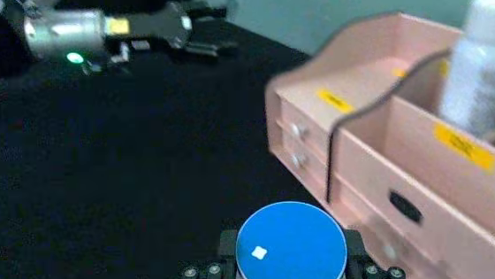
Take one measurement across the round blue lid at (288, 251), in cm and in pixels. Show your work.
Physical span ~ 4.6 cm
Edge pixels: (236, 251), (346, 251)
Apparent span = 346 - 236 = 110 px
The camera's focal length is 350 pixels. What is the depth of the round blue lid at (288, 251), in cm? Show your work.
Depth = focal length * physical span / apparent span = 350 * 4.6 / 110 = 14.6 cm
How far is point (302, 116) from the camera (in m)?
0.342
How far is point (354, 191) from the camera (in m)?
0.296
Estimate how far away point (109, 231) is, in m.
0.330
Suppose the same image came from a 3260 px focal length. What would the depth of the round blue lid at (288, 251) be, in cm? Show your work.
Depth = focal length * physical span / apparent span = 3260 * 4.6 / 110 = 136.3 cm
